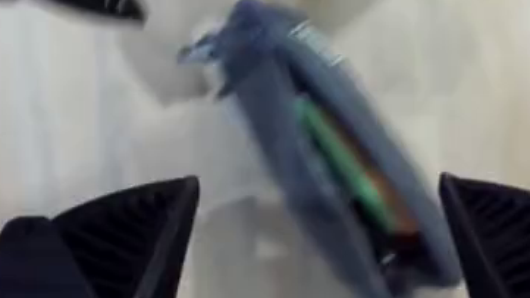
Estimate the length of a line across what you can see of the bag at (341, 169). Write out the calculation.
Real span ≈ 22.3 cm
Endpoints: (230, 15), (425, 285)
Span in pixels = √((425 − 230)² + (285 − 15)²) = 333 px
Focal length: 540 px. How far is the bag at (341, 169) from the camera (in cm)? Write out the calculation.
Depth = focal length × real span ÷ span in pixels = 540 × 22.3 ÷ 333 = 36.2 cm
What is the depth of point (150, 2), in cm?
40.3
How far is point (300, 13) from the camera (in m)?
0.408
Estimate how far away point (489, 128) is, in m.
0.409
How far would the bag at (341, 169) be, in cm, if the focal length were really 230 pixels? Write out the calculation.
Depth = focal length × real span ÷ span in pixels = 230 × 22.3 ÷ 333 = 15.4 cm
